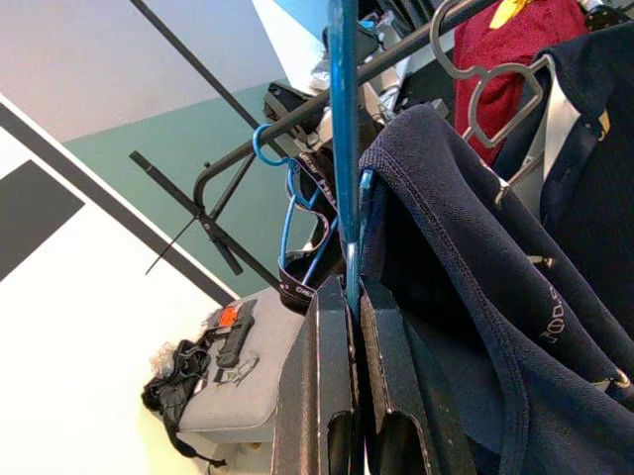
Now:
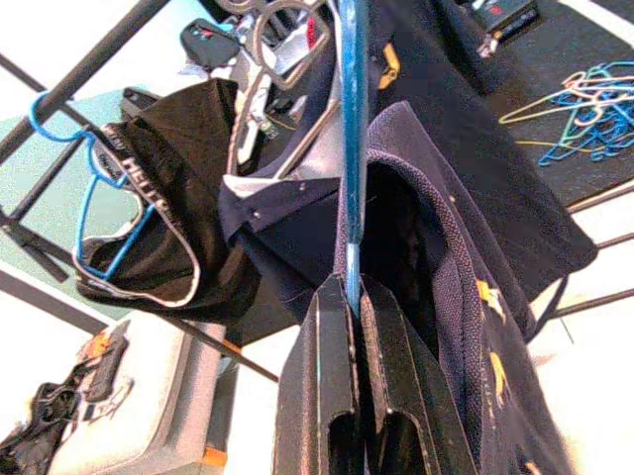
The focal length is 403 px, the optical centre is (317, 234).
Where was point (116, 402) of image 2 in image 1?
[242, 372]
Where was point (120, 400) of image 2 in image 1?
[246, 371]
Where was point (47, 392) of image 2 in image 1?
[185, 348]
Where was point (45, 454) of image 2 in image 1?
[181, 401]
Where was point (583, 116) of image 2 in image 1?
out of view
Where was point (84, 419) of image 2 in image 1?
[215, 380]
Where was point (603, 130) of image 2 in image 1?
out of view
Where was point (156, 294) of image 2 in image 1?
hidden
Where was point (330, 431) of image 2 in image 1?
on the gripper
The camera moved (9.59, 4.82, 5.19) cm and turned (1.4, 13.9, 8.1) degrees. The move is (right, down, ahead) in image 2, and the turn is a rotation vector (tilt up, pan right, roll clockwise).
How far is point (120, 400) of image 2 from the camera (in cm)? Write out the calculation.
In image 1: (246, 371)
Lens distortion: small
Corrected for the turn = (246, 371) rotated by (-1.4, -13.9, -8.1) degrees = (161, 409)
Shift in x = 161 - 120 = 41 px
Pixels from centre = 161 - 317 = -156 px
Depth = (focal length * move right - pixels from centre * move ahead) / shift = (403 * 9.59 - (-156) * 5.19) / 41 = (3864.77 - (-809.64)) / 41 = 4674.41 / 41 = 114.0 cm
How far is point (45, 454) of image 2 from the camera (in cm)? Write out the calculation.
In image 1: (181, 401)
Lens distortion: small
Corrected for the turn = (181, 401) rotated by (-1.4, -13.9, -8.1) degrees = (88, 460)
Shift in x = 88 - 45 = 43 px
Pixels from centre = 88 - 317 = -229 px
Depth = (focal length * move right - pixels from centre * move ahead) / shift = (403 * 9.59 - (-229) * 5.19) / 43 = (3864.77 - (-1188.51)) / 43 = 5053.28 / 43 = 117.5 cm
